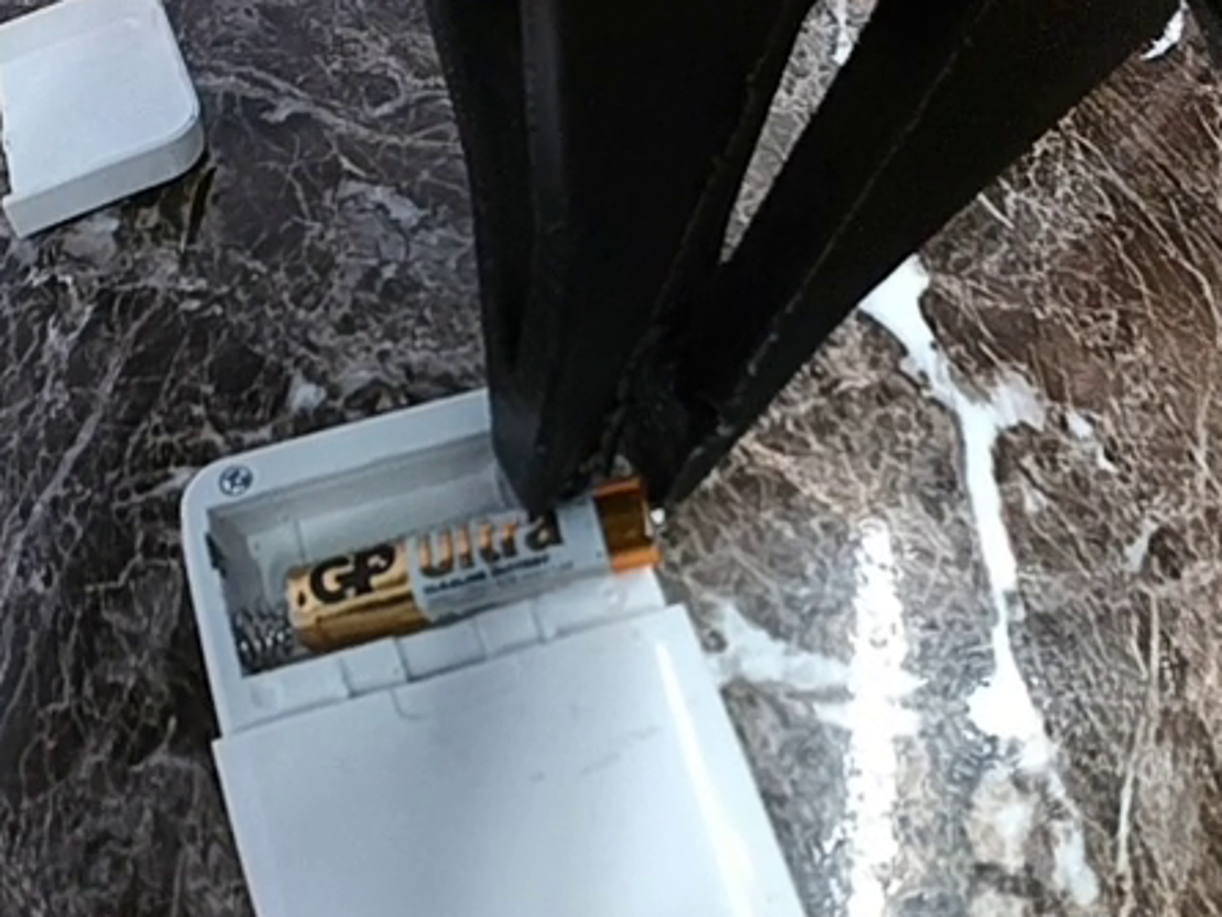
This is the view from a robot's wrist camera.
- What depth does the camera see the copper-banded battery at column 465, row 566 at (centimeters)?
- ~10.2 centimeters
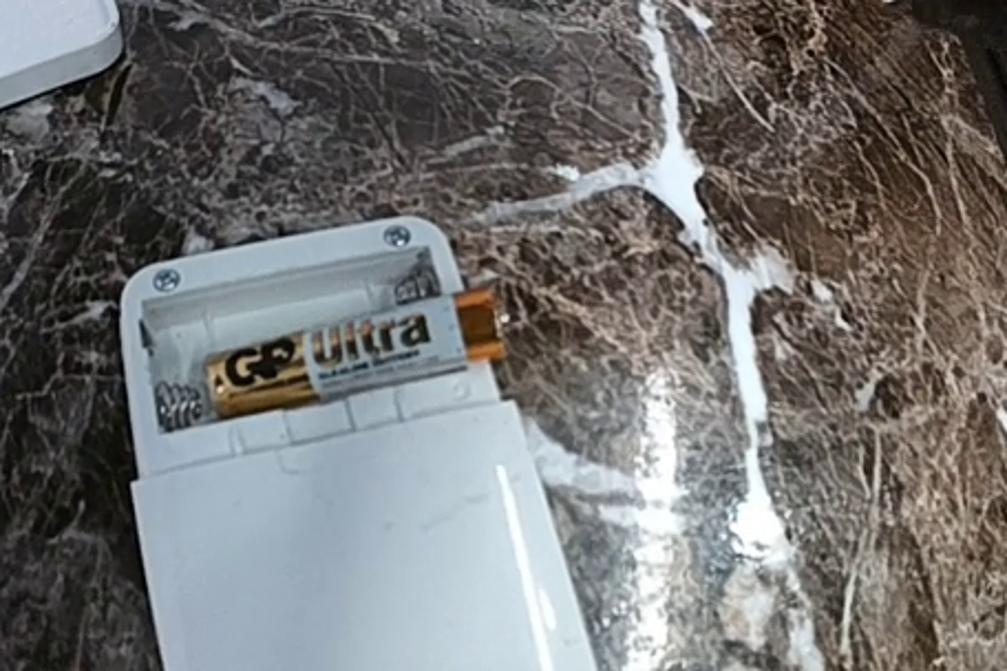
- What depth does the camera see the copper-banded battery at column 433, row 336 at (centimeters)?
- ~10.7 centimeters
